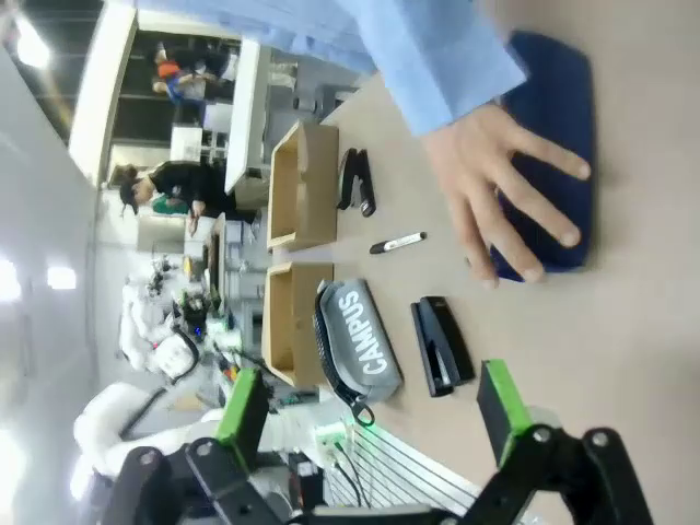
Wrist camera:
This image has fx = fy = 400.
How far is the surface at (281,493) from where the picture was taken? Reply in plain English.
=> Roughly 261.9 cm from the viewpoint.
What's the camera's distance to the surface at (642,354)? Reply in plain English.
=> I'd estimate 24.6 cm.
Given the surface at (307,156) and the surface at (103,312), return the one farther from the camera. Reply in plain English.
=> Probably the surface at (103,312).
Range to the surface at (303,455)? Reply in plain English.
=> About 243.0 cm.
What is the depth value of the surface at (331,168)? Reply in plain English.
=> Approximately 76.7 cm.
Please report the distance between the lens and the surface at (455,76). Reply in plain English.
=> The camera is 25.8 cm from the surface at (455,76).
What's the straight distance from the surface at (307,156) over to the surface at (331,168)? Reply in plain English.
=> roughly 5.5 cm
